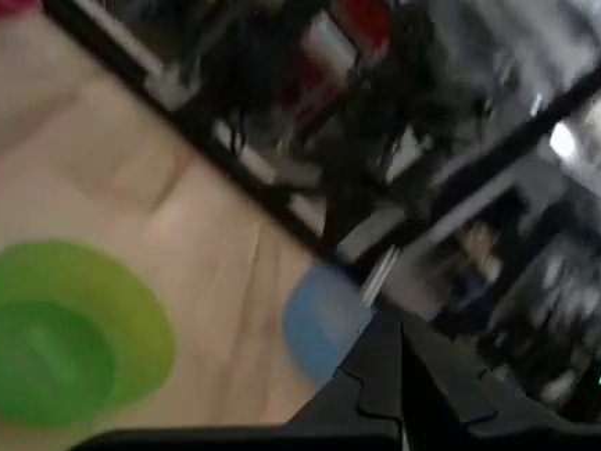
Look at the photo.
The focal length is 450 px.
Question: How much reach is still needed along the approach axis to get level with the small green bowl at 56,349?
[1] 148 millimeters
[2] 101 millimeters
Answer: [1]

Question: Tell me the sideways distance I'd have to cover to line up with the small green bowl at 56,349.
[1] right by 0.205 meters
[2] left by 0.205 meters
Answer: [2]

